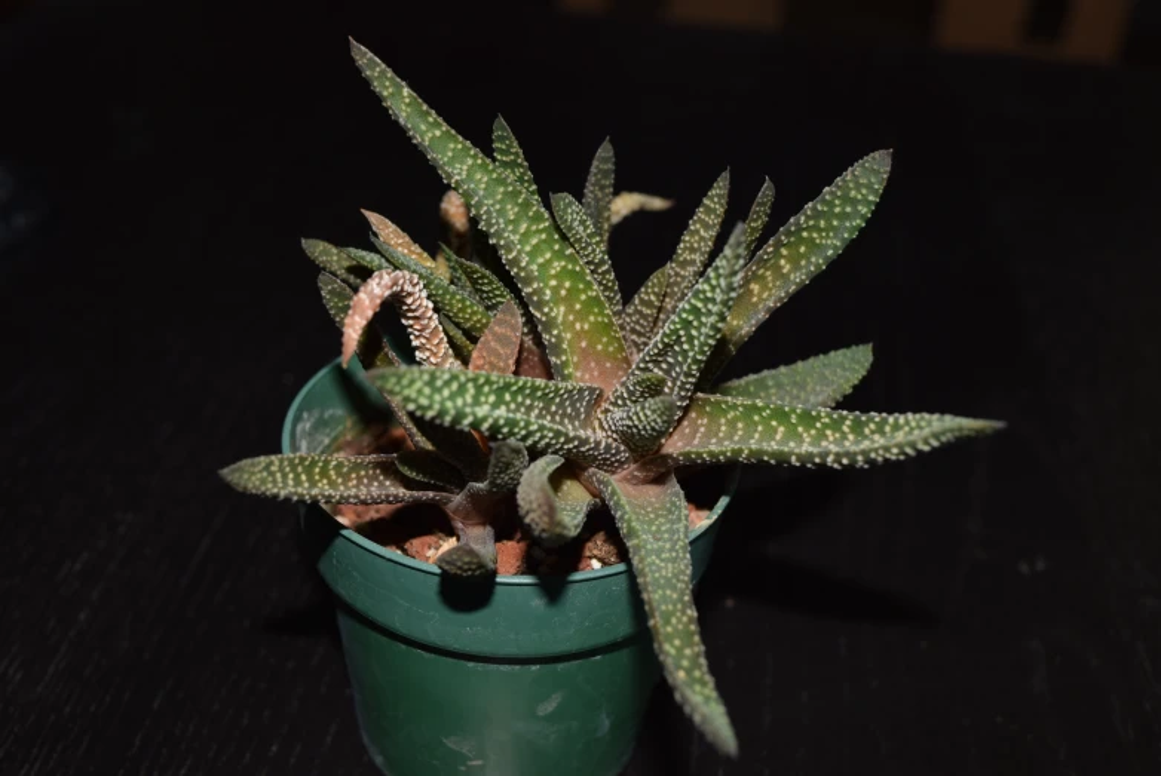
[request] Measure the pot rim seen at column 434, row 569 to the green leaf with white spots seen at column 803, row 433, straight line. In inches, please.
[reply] 3.4 in
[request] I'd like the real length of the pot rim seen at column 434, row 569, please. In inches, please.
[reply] 3.7 in
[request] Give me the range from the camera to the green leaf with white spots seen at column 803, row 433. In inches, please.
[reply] 14.1 in
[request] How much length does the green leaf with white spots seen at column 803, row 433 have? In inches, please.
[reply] 2.9 in
